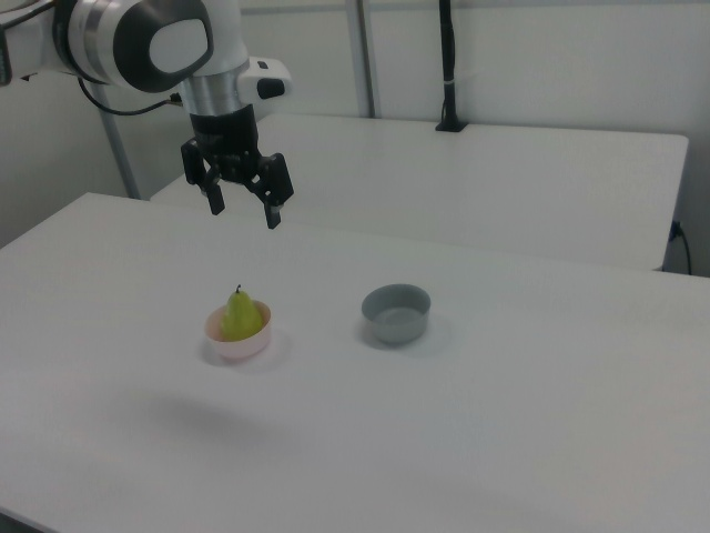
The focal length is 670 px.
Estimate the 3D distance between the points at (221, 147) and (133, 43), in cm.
18.3
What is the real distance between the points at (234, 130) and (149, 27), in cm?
17.5
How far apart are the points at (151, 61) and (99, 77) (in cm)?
7.3
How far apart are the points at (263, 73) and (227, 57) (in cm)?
4.7
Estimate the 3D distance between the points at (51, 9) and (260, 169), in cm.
29.0
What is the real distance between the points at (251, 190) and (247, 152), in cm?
5.0
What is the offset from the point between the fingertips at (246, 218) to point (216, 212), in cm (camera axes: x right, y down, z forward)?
-4.3, -0.8, 1.1
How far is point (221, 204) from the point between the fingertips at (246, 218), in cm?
4.5
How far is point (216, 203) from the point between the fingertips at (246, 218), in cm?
4.7
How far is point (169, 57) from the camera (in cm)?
66.1
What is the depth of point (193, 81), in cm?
74.3
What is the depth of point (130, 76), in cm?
65.3
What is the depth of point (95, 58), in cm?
65.8
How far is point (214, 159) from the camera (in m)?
0.85
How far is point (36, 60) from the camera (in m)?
0.68
